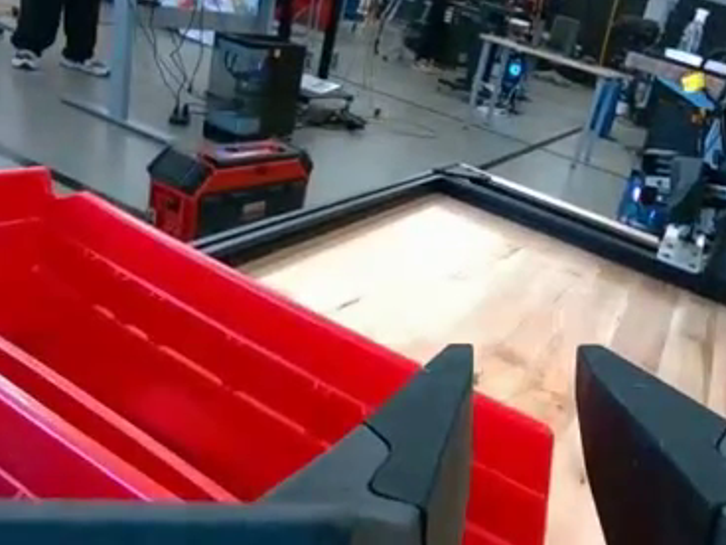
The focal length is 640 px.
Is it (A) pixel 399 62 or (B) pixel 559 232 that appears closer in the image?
(B) pixel 559 232

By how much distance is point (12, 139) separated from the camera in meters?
3.174

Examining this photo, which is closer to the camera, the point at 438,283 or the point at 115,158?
the point at 438,283

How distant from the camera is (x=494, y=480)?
0.232 meters

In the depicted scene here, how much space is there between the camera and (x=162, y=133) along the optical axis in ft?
12.061

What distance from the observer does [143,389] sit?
346 millimetres

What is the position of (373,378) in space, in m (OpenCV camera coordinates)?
(0.005, 0.044, 0.270)

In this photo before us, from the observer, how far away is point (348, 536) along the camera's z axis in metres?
0.035

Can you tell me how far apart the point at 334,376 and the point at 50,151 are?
3.246 m

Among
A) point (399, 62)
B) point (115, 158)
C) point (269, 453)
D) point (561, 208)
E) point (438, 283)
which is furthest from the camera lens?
point (399, 62)

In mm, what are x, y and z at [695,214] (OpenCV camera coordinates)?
(300, -53, 537)

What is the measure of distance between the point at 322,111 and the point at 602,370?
4287 mm

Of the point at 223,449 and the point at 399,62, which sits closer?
the point at 223,449

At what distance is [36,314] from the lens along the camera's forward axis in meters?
0.370

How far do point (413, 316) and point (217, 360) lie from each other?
0.241m

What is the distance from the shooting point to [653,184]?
1.838ft

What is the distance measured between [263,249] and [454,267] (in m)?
0.192

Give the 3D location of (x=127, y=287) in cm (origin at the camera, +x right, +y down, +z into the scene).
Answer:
(-11.5, 0.7, 34.4)

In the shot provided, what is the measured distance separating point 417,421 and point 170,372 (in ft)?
0.922

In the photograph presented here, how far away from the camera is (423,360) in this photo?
47.3cm

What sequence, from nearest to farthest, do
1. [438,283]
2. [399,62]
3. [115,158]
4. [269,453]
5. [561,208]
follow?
1. [269,453]
2. [438,283]
3. [561,208]
4. [115,158]
5. [399,62]

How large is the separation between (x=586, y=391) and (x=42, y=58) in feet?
16.177

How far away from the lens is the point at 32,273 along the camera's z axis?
365 millimetres
